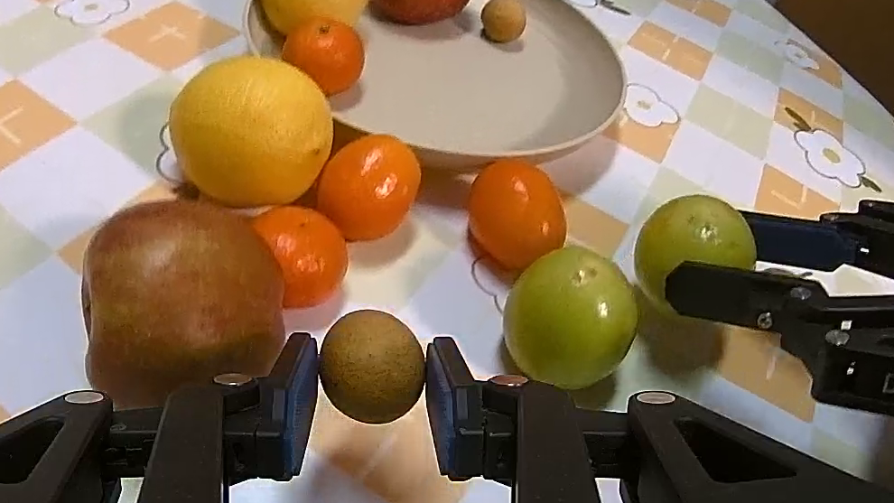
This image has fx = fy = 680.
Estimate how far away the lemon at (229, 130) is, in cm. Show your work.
Physical span ≈ 6.0 cm
Edge pixels: (170, 130), (332, 130)
Apparent span = 332 - 170 = 162 px
Depth = focal length * physical span / apparent span = 680 * 6.0 / 162 = 25.2 cm
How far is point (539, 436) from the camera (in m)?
0.088
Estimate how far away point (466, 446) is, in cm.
10.6
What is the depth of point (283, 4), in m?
0.326
